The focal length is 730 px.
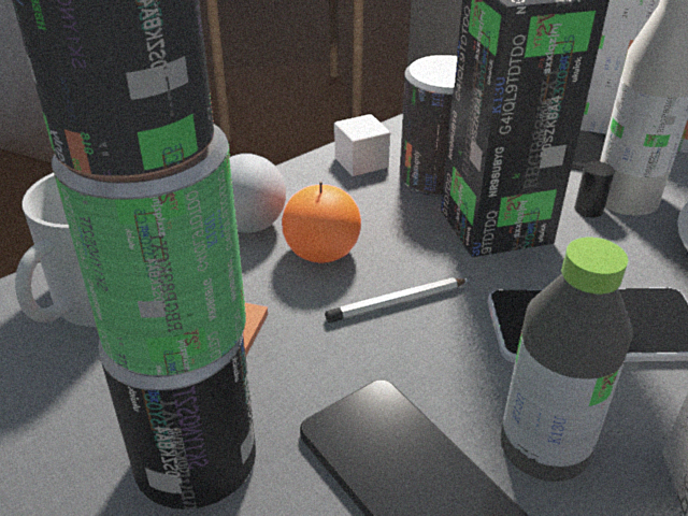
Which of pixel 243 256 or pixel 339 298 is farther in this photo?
pixel 243 256

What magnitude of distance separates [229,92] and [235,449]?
2045mm

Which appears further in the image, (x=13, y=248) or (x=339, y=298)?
(x=13, y=248)

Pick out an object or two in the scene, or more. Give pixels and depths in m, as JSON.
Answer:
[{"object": "ball", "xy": [256, 192], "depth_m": 0.592}, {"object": "bottle", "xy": [568, 363], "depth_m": 0.379}, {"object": "cylinder", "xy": [593, 188], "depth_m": 0.637}, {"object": "can", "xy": [160, 262], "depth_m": 0.309}]

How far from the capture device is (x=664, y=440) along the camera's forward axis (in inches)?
18.18

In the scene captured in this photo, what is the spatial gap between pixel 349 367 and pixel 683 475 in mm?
217

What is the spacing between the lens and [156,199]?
290mm

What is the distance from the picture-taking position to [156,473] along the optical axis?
39.8 centimetres

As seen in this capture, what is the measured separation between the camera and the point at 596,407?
400mm

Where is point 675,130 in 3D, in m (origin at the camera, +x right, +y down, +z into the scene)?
(0.277, -0.106, 0.610)

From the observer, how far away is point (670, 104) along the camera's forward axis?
23.31 inches

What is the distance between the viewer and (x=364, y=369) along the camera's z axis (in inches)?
20.04

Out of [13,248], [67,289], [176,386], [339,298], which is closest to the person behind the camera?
[176,386]

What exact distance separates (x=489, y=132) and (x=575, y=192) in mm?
191

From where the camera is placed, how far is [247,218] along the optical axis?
23.59 inches

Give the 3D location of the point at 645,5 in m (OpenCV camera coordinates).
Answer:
(0.282, -0.236, 0.683)

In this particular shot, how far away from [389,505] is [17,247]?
1496 millimetres

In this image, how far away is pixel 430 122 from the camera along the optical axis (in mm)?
634
